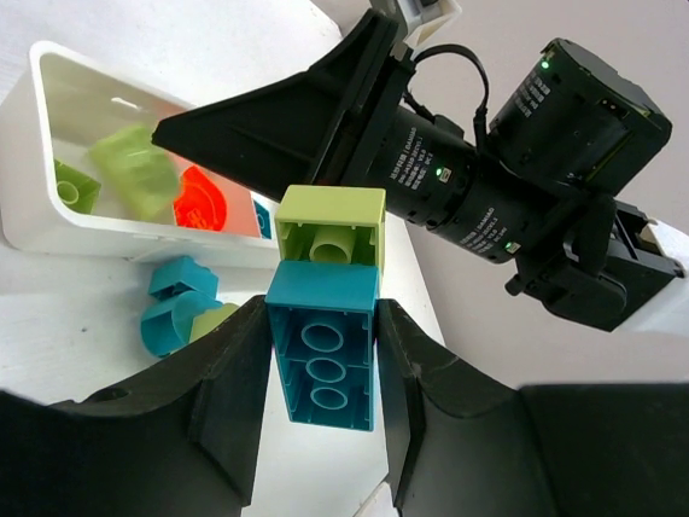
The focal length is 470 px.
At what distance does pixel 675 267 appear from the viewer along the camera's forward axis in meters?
0.275

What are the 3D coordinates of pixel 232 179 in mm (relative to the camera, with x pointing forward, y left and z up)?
(232, 55, 39)

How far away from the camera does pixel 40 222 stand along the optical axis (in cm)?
22.0

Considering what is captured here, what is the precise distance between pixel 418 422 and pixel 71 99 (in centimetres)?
27.6

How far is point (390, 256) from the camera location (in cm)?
72.1

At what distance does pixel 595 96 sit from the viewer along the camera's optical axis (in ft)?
0.668

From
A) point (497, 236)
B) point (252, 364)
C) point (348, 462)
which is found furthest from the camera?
point (348, 462)

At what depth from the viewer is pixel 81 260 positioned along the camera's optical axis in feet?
0.912

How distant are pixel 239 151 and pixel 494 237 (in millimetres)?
145

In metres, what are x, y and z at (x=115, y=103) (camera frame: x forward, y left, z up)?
(0.279, 0.136, 0.092)

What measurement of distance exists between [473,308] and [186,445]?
2.642 feet

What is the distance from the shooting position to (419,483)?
0.237ft

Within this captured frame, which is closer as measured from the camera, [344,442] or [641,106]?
[641,106]

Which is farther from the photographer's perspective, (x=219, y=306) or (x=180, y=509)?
(x=219, y=306)

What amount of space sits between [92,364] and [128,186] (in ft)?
0.343

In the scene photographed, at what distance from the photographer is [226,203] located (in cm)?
35.3

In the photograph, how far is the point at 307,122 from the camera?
229 millimetres

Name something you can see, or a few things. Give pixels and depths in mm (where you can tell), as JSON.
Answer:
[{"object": "yellow-green lego", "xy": [210, 319]}, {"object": "loose cyan-blue lego", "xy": [175, 306], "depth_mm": 288}]
